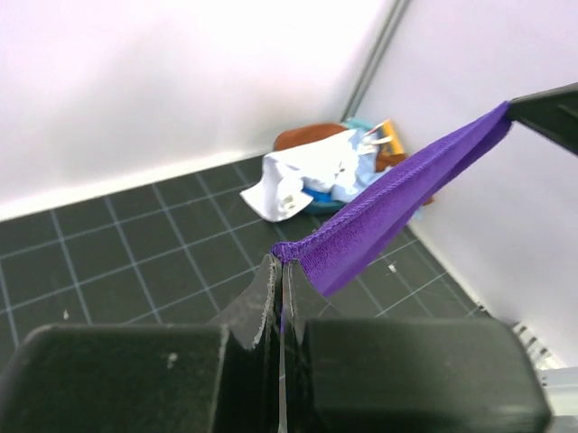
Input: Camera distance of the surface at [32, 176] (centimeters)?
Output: 67.5
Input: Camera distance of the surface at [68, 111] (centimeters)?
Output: 62.0
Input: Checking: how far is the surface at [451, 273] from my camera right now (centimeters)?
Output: 90.2
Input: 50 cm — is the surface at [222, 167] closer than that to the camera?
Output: No
